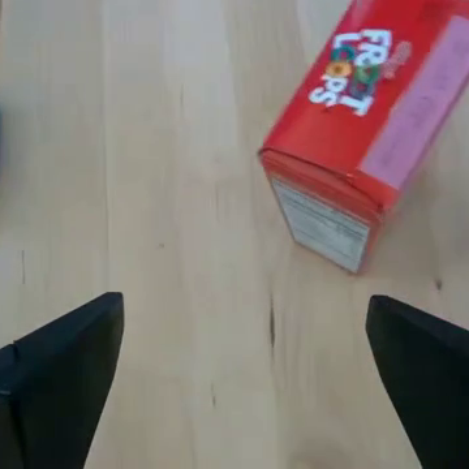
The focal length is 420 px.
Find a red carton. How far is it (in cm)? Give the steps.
Location: (352, 134)
Edge pixels: (309, 72), (430, 142)
Span in the image = √((430 − 309)² + (142 − 72)²) = 140 px
Physical span ≈ 4.1 cm
Depth = focal length × physical span / span in the image = 420 × 4.1 / 140 = 12.3 cm
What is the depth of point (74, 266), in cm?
27.7
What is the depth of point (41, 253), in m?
0.287
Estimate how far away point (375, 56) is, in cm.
12.4
